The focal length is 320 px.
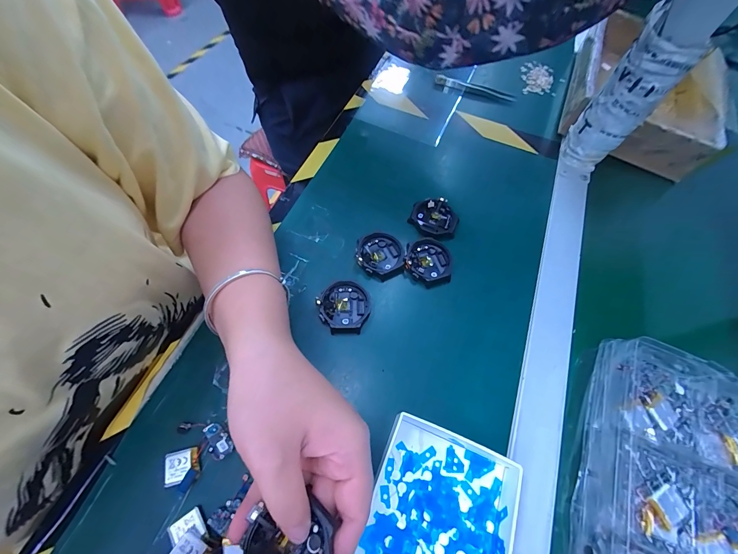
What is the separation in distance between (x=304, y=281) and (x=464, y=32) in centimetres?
27.4

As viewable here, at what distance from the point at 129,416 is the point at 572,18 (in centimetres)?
48.3

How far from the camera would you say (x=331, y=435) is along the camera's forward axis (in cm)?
17.1

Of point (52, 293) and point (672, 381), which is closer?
point (52, 293)

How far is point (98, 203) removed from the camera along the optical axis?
192 millimetres

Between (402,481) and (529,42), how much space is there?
1.263ft

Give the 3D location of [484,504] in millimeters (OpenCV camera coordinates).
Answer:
(88, 174, 243)

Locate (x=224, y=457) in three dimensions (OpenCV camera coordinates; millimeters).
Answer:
(-110, 138, 242)

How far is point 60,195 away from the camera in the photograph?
0.552ft

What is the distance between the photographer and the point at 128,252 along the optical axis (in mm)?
208

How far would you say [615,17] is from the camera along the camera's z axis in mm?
525

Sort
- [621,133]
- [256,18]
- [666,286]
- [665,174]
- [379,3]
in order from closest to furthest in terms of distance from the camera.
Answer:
[379,3] < [621,133] < [665,174] < [256,18] < [666,286]

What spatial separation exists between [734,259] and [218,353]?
132.0 cm

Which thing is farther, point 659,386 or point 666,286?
point 666,286

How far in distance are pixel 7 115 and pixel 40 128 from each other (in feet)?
0.044

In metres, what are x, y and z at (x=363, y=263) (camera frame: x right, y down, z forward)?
(-0.006, -0.014, 0.326)

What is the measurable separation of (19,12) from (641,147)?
0.594 metres

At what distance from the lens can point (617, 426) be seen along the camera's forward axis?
0.248 m

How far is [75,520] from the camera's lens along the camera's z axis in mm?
221

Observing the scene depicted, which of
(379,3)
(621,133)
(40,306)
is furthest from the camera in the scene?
(621,133)

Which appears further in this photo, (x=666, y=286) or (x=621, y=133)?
(x=666, y=286)

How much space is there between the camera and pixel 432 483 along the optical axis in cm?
24.7

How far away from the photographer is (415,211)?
370 mm
